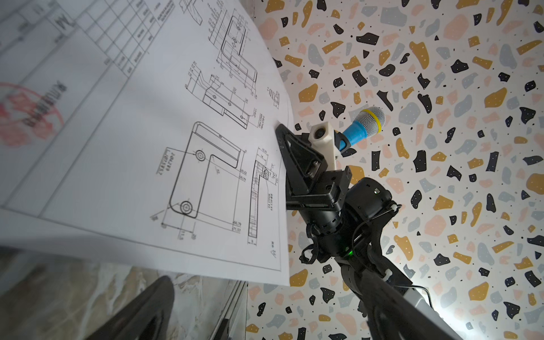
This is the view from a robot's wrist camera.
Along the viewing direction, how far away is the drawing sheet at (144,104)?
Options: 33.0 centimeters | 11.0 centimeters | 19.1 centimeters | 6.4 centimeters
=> 11.0 centimeters
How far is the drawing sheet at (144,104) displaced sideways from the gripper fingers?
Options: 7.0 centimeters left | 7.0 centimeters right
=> 7.0 centimeters left
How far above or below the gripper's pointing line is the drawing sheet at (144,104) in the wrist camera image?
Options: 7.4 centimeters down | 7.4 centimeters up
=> 7.4 centimeters up
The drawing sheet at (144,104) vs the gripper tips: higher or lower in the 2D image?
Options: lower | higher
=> higher
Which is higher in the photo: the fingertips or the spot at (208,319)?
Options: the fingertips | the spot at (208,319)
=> the fingertips
